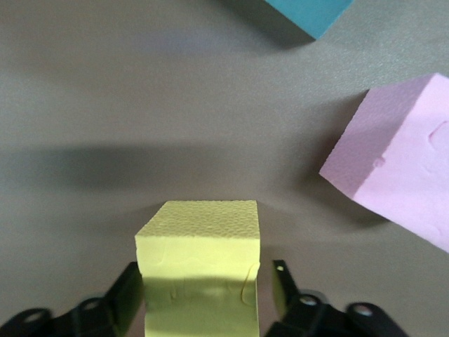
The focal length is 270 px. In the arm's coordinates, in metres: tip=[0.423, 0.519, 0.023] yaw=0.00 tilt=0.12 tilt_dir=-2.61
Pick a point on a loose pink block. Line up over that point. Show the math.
Loose pink block: at (400, 175)
Going straight down, the gripper lands at: (208, 268)
Gap right in the image ≈ 0.088 m
Gap up in the image ≈ 0.064 m
Image right, in the arm's axes = (cos(yaw), sin(yaw)) = (cos(0.00), sin(0.00)) = (1.000, 0.000)
Image up, in the arm's axes = (-sin(yaw), cos(yaw)) = (0.000, 1.000)
Move = gap right × image right + gap up × image up = 0.088 × (1.000, 0.000) + 0.064 × (0.000, 1.000) = (0.088, 0.064) m
Target = tip + move = (0.423, 0.519) + (0.088, 0.064) = (0.511, 0.583) m
Distance to move = √(0.088² + 0.064²) = 0.109 m
Lined up already (within 0.02 m)? 0.109 ≥ 0.02, so no
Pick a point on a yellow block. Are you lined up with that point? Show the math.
Yellow block: at (199, 260)
Going straight down, the gripper lands at: (208, 268)
Gap right in the image ≈ 0.002 m
Gap up in the image ≈ 0.026 m
Image right, in the arm's axes = (cos(yaw), sin(yaw)) = (cos(0.00), sin(0.00)) = (1.000, 0.000)
Image up, in the arm's axes = (-sin(yaw), cos(yaw)) = (0.000, 1.000)
Move = gap right × image right + gap up × image up = 0.002 × (1.000, 0.000) + 0.026 × (0.000, 1.000) = (0.002, 0.026) m
Target = tip + move = (0.423, 0.519) + (0.002, 0.026) = (0.425, 0.545) m
Distance to move = √(0.002² + 0.026²) = 0.026 m
Lined up (within 0.02 m)? 0.026 ≥ 0.02, so no
